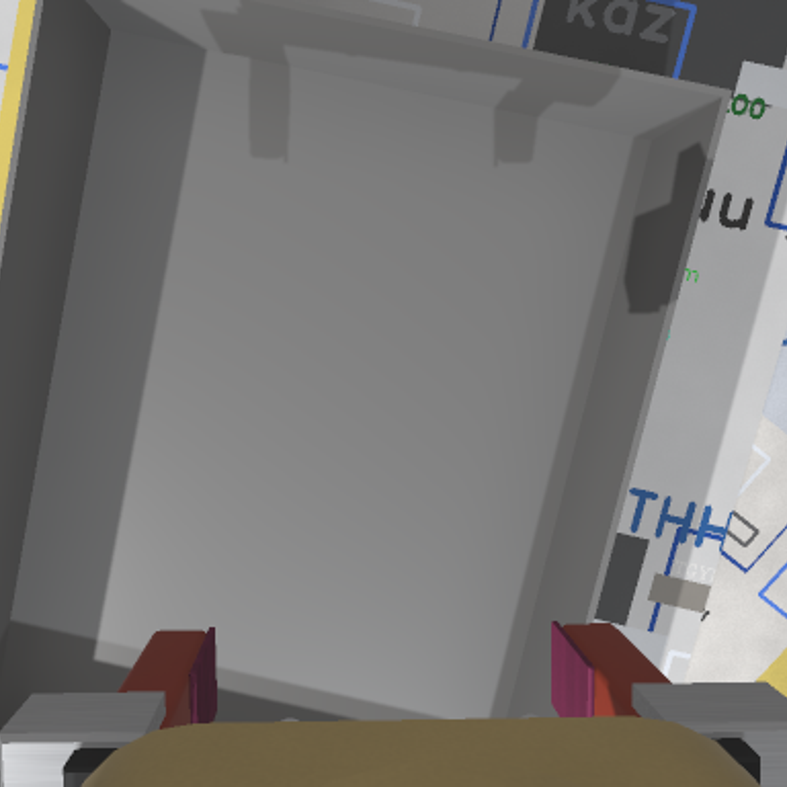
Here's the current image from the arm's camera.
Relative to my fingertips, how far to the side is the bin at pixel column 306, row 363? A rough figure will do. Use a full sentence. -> Measured sideways from the fingers, the position of the bin at pixel column 306, row 363 is 2 cm to the left.
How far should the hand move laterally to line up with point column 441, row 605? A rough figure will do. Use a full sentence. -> The TCP must translate sideways to align with point column 441, row 605, by 3 cm to the right.
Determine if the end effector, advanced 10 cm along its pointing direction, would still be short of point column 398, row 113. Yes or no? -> Yes
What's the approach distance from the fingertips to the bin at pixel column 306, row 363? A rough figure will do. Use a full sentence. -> The forward distance from the fingertips along the gripper's pointing direction to the bin at pixel column 306, row 363 is 14 cm.
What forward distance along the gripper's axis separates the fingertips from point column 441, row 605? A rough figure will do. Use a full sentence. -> In the pointing direction, the distance still to close between the jaws and point column 441, row 605 is 14 cm.
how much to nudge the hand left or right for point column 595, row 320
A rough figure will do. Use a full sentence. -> The left/right gap between the gripper fingers and point column 595, row 320 measures 9 cm to the right.
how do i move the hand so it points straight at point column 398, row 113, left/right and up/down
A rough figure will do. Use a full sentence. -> Getting the TCP in line with point column 398, row 113 takes 1 cm to the right and 16 cm up.
